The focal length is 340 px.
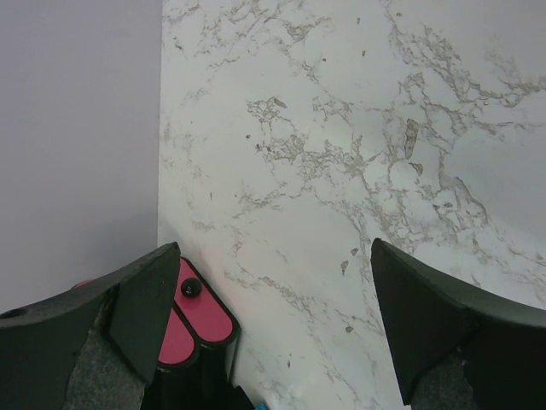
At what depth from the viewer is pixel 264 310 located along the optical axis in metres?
0.413

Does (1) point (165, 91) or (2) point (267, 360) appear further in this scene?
(1) point (165, 91)

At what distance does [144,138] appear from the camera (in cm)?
53.7

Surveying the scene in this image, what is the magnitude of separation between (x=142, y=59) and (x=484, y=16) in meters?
0.435

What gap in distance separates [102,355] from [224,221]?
36.0 cm

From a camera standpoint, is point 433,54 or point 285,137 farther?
point 285,137

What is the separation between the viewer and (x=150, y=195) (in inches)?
23.60

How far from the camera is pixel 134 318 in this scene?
10.2 centimetres

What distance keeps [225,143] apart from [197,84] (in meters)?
0.092

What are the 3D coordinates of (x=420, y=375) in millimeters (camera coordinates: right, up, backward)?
(42, -50, -99)

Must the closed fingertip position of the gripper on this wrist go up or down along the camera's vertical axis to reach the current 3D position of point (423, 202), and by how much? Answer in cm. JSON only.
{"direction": "up", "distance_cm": 2.1}

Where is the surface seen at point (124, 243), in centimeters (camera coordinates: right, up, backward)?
(-28.5, -6.8, -61.8)

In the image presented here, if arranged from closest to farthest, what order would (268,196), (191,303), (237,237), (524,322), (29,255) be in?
(524,322)
(268,196)
(237,237)
(191,303)
(29,255)

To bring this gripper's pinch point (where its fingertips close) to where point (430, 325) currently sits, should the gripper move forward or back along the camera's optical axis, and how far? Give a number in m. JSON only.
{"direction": "back", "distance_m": 0.058}

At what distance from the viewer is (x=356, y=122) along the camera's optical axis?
257mm

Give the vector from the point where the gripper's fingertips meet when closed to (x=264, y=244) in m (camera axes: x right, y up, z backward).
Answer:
(-0.014, -0.025, -0.236)

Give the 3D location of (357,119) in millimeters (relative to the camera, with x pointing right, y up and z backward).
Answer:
(61, 67, -255)

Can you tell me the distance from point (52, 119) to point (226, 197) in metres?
0.255

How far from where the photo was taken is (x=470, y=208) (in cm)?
20.7

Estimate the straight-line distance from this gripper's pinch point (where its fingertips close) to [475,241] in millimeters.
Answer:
140

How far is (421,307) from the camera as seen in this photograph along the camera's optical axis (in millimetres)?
98

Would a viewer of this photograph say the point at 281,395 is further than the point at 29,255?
No

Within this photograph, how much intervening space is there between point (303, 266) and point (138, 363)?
0.247 metres

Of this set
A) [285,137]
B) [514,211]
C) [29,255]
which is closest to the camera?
[514,211]

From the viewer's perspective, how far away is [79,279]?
0.594 meters

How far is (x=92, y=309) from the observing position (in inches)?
3.14

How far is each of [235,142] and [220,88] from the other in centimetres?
6.5
